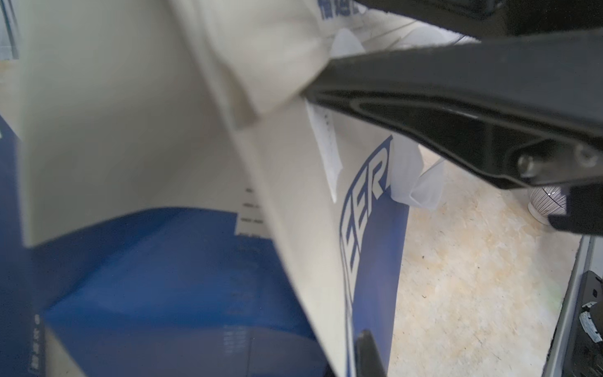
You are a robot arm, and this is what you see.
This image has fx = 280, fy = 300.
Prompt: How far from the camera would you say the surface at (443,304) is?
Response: I'd say 30.7 cm.

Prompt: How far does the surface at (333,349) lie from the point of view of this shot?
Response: Estimated at 7.4 cm.

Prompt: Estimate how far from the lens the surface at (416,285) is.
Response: 31.7 cm or so.

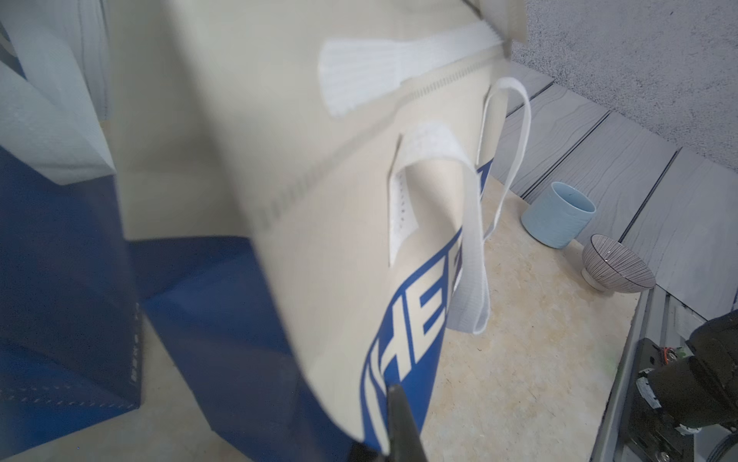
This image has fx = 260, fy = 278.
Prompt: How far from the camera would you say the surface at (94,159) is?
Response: I'd say 15.2 cm.

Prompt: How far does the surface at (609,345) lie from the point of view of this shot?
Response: Estimated at 38.8 cm.

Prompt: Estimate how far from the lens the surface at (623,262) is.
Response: 46.7 cm or so.

